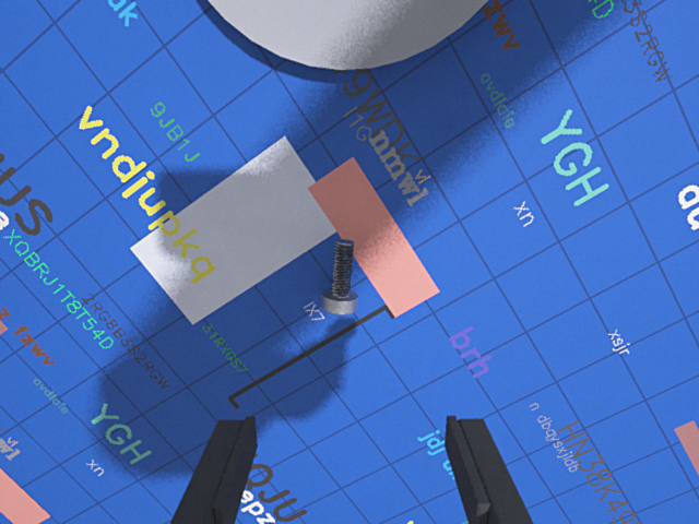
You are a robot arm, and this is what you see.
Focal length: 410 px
pixel (273, 365) z-depth (cm):
23.7
the bolt at pixel (340, 288) depth (cm):
20.8
estimated 3D distance, pixel (329, 431) to pixel (273, 365) (cm):
5.5
depth order pixel (663, 97) vs pixel (513, 437) - farther:
pixel (513, 437)
